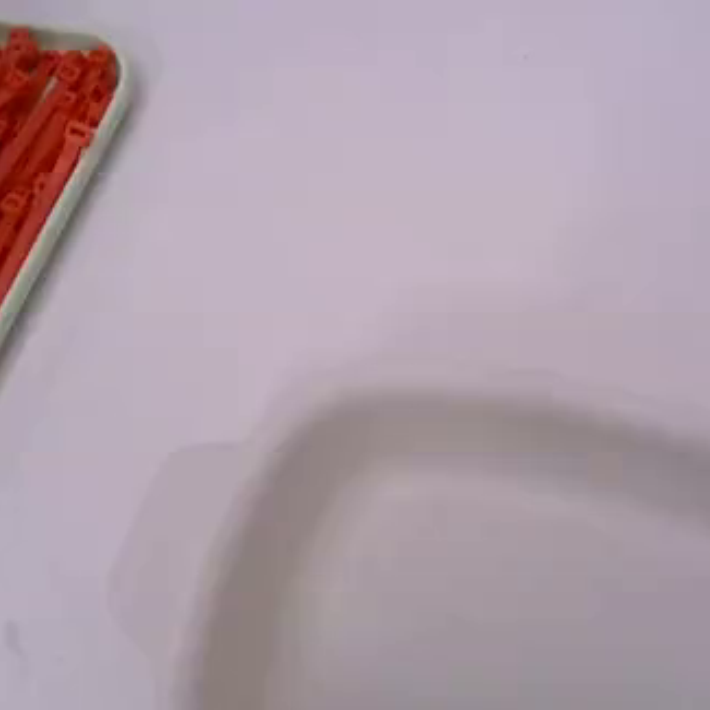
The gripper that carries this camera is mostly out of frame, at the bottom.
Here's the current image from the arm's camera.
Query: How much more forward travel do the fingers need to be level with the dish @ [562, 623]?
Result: ~126 millimetres
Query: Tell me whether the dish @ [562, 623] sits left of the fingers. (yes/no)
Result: No
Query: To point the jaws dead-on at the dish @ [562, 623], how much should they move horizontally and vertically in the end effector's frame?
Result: Right by 62 millimetres, down by 98 millimetres
